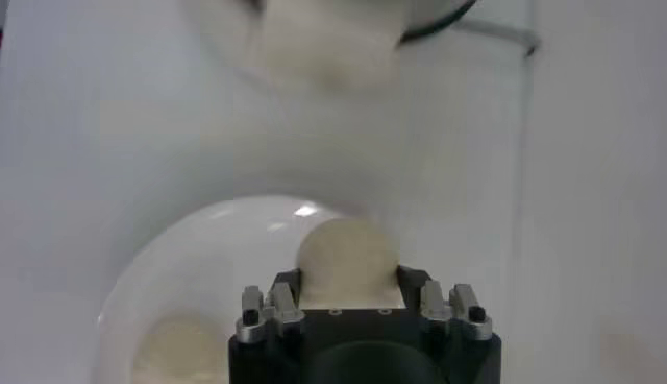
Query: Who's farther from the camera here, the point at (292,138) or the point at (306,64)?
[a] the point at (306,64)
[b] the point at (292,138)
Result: [b]
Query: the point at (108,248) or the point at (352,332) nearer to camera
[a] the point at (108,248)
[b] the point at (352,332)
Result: [b]
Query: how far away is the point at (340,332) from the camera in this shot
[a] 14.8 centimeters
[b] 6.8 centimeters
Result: [a]
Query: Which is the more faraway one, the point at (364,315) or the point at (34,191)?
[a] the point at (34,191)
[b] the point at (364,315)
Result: [a]
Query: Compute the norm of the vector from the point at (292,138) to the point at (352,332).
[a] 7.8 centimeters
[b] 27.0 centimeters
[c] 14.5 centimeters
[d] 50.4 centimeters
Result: [b]
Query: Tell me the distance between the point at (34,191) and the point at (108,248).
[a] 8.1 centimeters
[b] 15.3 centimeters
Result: [a]
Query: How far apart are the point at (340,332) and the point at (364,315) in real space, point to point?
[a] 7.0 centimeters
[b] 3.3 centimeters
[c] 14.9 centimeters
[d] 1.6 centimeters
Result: [d]
